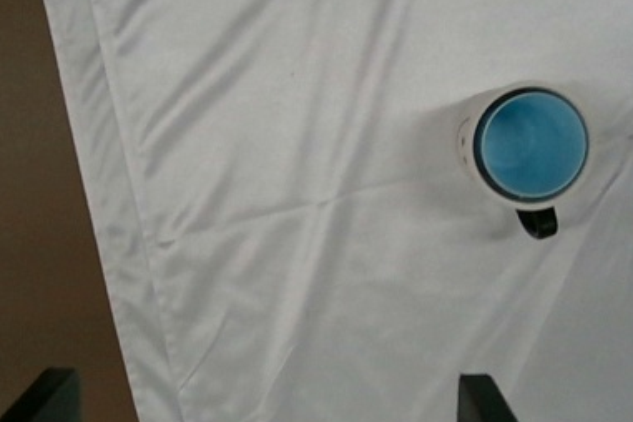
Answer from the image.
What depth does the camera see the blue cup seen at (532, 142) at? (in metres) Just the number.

0.494

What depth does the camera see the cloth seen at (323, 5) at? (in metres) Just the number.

0.553

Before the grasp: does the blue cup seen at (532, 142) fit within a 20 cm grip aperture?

Yes

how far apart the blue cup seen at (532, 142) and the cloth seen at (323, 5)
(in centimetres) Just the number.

20.7

